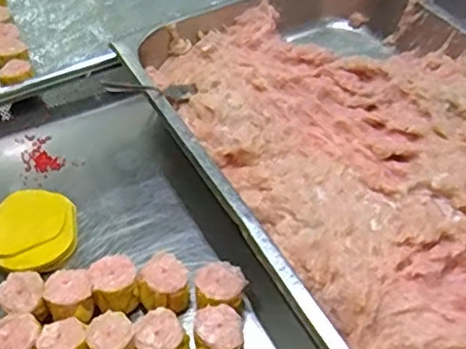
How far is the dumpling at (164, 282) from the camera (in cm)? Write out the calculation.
Edges: (164, 251), (164, 307)
Real span ≈ 4.5 cm
Apparent span = 307 − 251 = 56 px
Focal length ≈ 600 px
Depth = focal length × real span / apparent span = 600 × 4.5 / 56 = 48.2 cm
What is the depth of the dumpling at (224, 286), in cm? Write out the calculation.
Edges: (193, 282), (248, 282)
Real span ≈ 4.2 cm
Apparent span = 248 − 193 = 55 px
Depth = focal length × real span / apparent span = 600 × 4.2 / 55 = 45.8 cm
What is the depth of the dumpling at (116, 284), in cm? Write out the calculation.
Edges: (115, 254), (115, 311)
Real span ≈ 4.5 cm
Apparent span = 311 − 254 = 57 px
Depth = focal length × real span / apparent span = 600 × 4.5 / 57 = 47.4 cm
